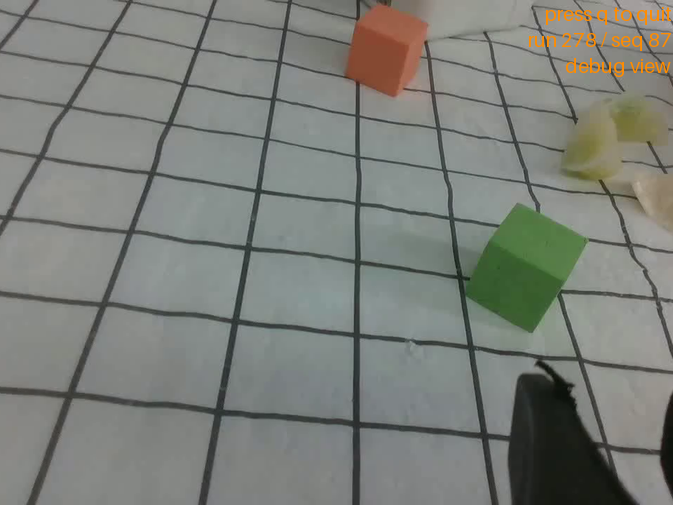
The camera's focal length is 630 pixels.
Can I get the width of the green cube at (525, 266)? 0.035 m
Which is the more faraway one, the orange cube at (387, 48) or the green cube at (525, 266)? the orange cube
